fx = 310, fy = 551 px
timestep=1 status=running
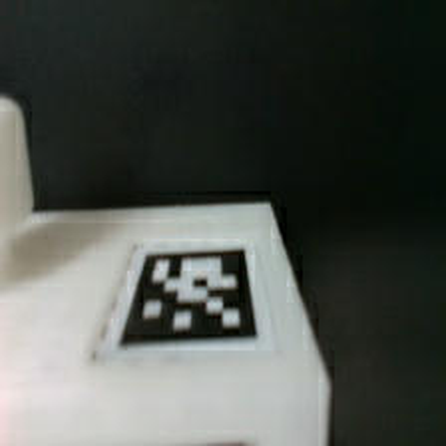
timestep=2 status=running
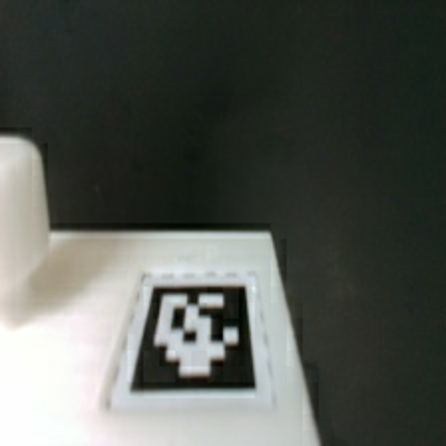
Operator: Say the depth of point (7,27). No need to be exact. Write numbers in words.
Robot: eleven centimetres
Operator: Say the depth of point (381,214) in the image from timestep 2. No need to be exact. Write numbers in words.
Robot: thirteen centimetres
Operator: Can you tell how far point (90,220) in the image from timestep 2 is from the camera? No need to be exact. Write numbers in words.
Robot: thirteen centimetres
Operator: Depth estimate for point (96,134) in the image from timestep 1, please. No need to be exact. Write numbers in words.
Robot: eight centimetres
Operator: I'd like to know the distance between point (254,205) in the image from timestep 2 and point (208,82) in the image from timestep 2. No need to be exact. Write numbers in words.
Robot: three centimetres
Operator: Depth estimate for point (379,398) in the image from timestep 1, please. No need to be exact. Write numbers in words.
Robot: ten centimetres
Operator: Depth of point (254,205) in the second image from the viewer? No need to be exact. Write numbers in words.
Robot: thirteen centimetres
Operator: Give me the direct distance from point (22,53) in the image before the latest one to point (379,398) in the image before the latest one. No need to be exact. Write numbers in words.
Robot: eleven centimetres
